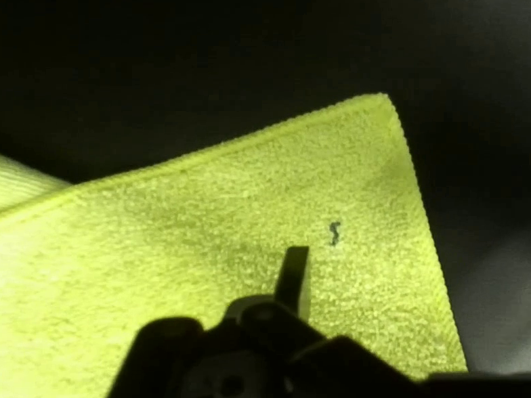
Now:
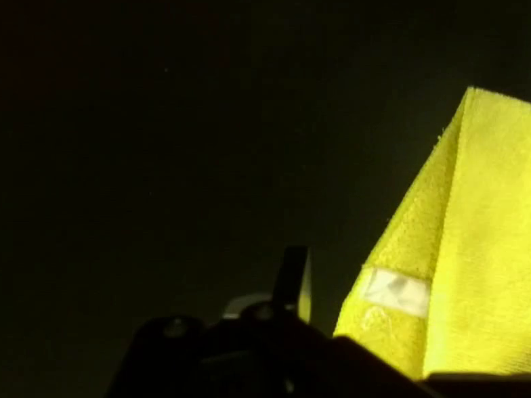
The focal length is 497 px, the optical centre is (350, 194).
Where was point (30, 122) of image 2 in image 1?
out of view
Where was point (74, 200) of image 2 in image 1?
out of view
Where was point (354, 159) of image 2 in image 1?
out of view
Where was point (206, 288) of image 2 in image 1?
out of view
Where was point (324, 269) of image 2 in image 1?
out of view
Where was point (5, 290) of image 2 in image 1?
out of view
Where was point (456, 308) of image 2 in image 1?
out of view
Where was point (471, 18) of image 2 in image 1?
out of view
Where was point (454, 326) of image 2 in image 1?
out of view
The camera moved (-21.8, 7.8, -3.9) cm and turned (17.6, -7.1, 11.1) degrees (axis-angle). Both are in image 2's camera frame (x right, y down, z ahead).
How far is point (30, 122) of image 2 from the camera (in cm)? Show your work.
Same point in image 1: out of view, so can't triangulate
Estimated depth ≈ 34.3 cm
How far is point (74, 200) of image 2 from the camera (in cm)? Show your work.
Same point in image 1: out of view, so can't triangulate
Estimated depth ≈ 32.9 cm
